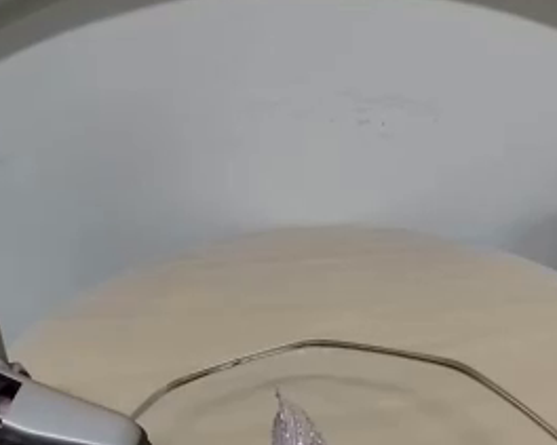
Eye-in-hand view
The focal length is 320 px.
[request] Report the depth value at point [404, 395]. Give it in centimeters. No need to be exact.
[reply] 25 centimeters.
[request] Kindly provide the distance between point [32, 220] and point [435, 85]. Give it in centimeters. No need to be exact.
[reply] roughly 117 centimeters
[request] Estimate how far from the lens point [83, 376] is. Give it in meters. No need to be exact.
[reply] Somewhere near 0.32 meters.
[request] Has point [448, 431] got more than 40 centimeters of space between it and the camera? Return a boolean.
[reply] false
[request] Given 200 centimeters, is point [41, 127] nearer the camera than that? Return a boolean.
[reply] true
